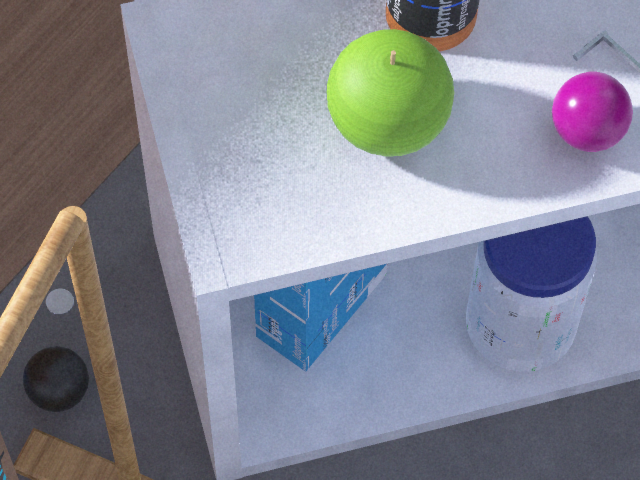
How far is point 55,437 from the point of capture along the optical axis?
1349 mm

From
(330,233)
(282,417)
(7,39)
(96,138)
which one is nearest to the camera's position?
(330,233)

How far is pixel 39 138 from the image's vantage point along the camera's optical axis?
1894mm

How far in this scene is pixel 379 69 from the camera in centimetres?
107.1

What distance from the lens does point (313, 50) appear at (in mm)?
1148

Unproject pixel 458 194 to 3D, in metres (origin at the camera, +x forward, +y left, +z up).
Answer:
(1.109, -0.074, 0.024)

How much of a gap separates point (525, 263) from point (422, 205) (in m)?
0.168

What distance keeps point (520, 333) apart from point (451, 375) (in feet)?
0.253

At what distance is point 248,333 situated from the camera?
4.511 feet

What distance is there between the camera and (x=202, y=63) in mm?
1143

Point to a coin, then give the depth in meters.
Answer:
(59, 301), 1.400 meters

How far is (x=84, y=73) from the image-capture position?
6.210 ft

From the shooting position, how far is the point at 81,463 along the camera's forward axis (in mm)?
1339

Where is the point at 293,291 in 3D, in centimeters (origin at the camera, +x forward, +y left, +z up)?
(126.2, 1.6, -3.1)

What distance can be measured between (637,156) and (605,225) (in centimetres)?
29.5

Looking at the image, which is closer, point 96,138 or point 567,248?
point 567,248

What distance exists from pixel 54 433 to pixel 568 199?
42.4 centimetres

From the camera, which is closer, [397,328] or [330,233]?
[330,233]
